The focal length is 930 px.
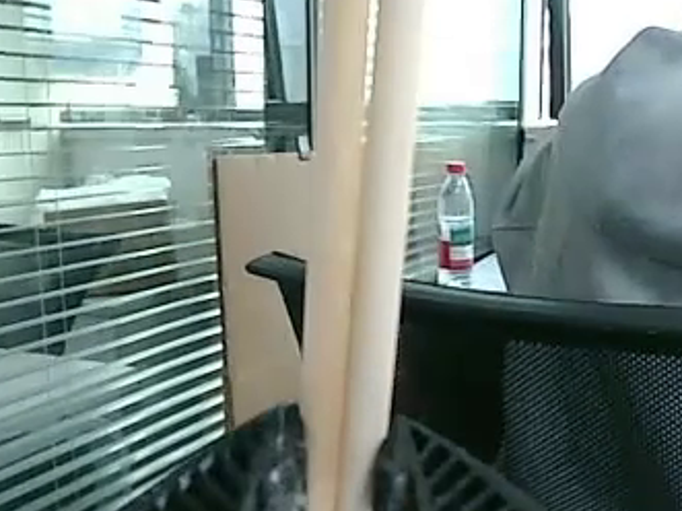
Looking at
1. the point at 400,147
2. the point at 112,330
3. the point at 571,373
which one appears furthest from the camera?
the point at 112,330

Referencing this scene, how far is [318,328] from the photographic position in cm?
12.3

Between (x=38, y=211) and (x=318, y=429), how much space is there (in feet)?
3.06

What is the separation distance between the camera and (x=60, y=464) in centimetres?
100.4

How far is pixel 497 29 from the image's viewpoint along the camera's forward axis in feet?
6.60

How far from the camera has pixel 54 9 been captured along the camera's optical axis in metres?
1.03

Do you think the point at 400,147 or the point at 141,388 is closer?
the point at 400,147

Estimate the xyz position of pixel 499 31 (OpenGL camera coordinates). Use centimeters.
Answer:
(34.1, 48.0, -202.4)

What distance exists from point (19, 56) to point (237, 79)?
13.73 inches

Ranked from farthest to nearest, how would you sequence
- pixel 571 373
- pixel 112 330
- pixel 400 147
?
pixel 112 330 > pixel 571 373 > pixel 400 147

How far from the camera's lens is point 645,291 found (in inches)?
27.33

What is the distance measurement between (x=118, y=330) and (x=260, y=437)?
1002mm

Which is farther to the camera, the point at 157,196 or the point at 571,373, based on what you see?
the point at 157,196

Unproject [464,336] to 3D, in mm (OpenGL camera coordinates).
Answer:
(85, -56, -638)

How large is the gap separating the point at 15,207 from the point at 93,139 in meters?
0.13

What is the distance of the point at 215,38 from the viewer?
124.0 cm

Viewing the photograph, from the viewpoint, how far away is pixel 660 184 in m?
0.67

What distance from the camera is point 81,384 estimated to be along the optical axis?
103.4cm

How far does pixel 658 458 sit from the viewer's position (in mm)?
572

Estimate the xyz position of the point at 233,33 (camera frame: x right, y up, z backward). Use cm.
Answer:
(-14.4, 29.8, -127.2)

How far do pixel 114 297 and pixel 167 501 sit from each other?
1.01 m

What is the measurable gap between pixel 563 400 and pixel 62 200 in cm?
63.3

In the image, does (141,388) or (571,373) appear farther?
(141,388)
